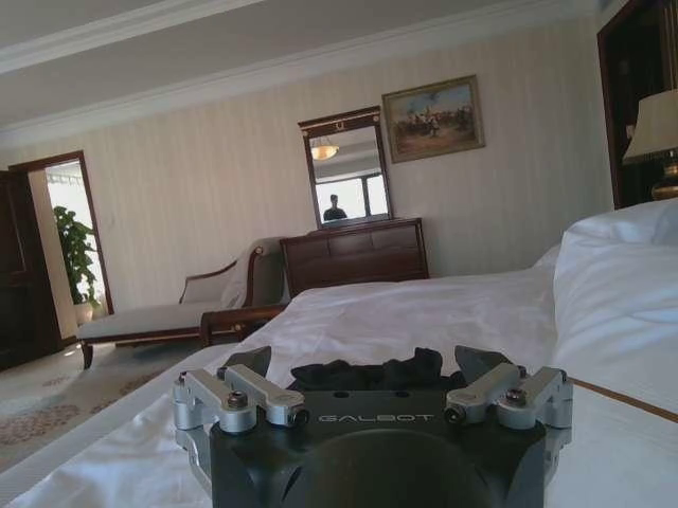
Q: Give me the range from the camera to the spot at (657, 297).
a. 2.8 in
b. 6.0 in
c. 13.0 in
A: c. 13.0 in
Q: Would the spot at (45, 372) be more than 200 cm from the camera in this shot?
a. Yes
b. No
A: a. Yes
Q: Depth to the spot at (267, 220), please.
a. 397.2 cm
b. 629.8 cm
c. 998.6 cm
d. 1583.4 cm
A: a. 397.2 cm
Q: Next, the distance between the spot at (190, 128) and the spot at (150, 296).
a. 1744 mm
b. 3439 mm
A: a. 1744 mm
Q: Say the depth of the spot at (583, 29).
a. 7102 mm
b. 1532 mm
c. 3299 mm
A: c. 3299 mm
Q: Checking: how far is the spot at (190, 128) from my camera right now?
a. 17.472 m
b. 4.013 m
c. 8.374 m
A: b. 4.013 m
